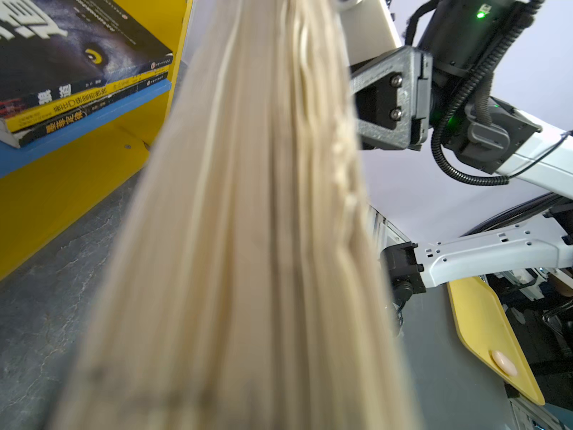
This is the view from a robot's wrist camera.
[request] How far is the spot at pixel (544, 30) from me, looking through this camera, in mm?
[reply] Roughly 455 mm from the viewpoint.
[request] Let me know the depth of the spot at pixel (441, 353). Give it in mm.
[reply] It's about 549 mm away.
[request] Please tell me the depth of the spot at pixel (413, 347) as seen from the camera. Give it in mm.
[reply] Roughly 514 mm.
